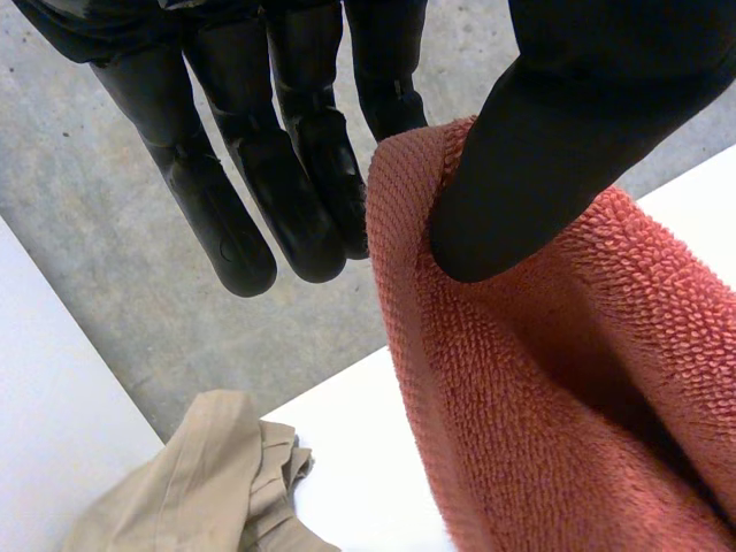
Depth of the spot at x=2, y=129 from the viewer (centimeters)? approximately 56.8cm
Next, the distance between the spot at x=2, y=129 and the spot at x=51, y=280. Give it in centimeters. approximately 19.8cm
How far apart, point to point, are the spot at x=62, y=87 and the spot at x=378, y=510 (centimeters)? approximately 62.4cm
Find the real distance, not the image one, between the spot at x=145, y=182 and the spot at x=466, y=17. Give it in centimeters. approximately 50.5cm
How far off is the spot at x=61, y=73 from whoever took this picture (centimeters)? approximately 56.9cm
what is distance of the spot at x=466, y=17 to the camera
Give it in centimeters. approximately 64.1cm
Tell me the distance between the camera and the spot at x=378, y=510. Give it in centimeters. approximately 35.7cm
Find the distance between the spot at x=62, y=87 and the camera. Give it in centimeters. approximately 57.2cm
